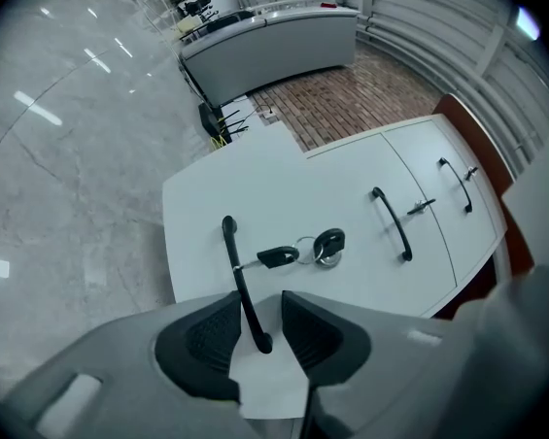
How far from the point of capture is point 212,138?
0.78 metres

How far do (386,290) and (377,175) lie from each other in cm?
17.4

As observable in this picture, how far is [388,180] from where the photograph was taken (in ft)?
0.67

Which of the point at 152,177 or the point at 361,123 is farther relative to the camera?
the point at 361,123

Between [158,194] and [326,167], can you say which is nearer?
[326,167]

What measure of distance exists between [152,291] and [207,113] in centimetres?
98.2

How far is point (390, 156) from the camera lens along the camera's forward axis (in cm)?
21.2

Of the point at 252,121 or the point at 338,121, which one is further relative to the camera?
the point at 252,121

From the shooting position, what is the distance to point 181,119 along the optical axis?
46.7 cm

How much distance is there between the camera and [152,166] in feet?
0.85

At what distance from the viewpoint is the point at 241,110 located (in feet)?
3.45

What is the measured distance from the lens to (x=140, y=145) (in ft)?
0.77

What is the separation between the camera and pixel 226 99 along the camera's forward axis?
1050mm

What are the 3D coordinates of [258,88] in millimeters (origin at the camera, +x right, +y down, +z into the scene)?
(-128, -1257, 1134)

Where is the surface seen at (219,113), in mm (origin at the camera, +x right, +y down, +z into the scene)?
(-462, -923, 1053)

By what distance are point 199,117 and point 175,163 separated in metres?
0.60

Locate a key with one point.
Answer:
(277,256)

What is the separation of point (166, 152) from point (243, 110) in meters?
1.03
